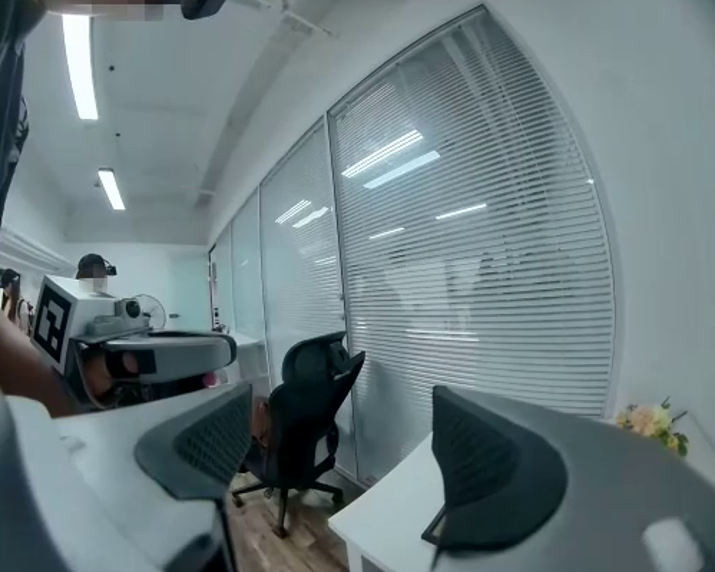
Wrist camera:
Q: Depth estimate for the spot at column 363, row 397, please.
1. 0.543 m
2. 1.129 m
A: 2.
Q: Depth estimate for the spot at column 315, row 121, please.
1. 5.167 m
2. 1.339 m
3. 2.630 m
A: 2.
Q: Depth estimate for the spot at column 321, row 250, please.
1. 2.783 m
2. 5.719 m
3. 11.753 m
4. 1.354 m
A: 4.
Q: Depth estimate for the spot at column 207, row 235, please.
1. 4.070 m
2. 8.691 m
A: 1.
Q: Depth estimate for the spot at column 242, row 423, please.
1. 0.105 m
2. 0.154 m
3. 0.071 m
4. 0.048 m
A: 3.
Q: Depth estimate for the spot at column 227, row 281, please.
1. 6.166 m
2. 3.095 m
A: 2.
